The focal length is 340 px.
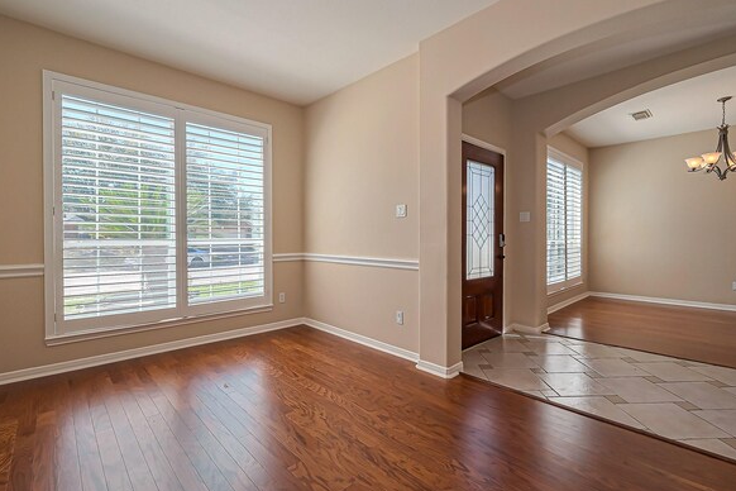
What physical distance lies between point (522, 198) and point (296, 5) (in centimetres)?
325

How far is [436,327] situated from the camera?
2.99m

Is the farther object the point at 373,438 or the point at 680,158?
the point at 680,158

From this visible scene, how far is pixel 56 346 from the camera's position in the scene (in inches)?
119

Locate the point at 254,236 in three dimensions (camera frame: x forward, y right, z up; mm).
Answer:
(4216, -1396, 121)

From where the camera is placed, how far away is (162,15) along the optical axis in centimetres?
271

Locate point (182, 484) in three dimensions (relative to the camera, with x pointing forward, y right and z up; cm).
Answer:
(171, -91, -118)

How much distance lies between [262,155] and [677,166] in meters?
6.81

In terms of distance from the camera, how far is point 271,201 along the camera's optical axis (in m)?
4.34

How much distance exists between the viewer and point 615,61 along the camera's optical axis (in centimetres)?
314

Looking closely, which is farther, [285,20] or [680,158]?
[680,158]

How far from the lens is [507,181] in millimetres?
4237

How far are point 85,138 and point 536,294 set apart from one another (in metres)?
5.00

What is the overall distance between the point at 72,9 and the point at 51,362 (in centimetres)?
289

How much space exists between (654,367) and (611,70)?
116 inches

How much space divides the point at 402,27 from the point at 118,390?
12.2ft

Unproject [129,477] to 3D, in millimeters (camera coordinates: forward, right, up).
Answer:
(1767, -1205, -1175)

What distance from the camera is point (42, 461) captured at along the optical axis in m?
1.90

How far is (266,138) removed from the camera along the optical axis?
14.0 ft

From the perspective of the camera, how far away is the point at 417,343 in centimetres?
329

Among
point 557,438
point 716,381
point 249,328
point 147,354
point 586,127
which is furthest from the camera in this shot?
point 586,127

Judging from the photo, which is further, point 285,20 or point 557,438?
point 285,20

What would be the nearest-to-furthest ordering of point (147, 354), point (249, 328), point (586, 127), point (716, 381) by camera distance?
point (716, 381)
point (147, 354)
point (249, 328)
point (586, 127)
